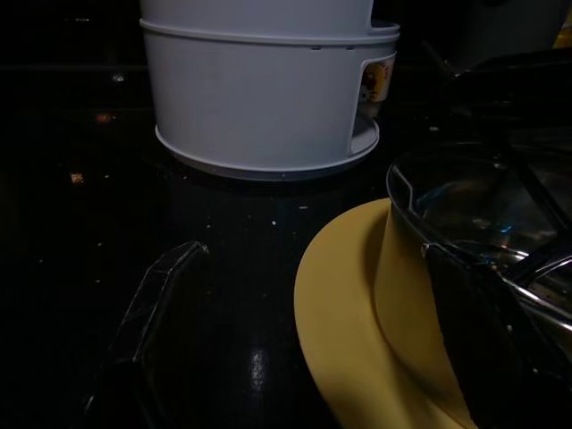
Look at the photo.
What's the z-distance of pixel 264,121 from the camera? A rough figure will do. Write numbers in words.
Answer:
Twenty-eight centimetres
Of pixel 404,403 and pixel 336,302, which has the smaller depth?
Answer:
Pixel 404,403
Please tell me the depth of pixel 186,235 as seen from the camera. A rough figure will do. Write numbers in words.
Answer:
Twenty-four centimetres
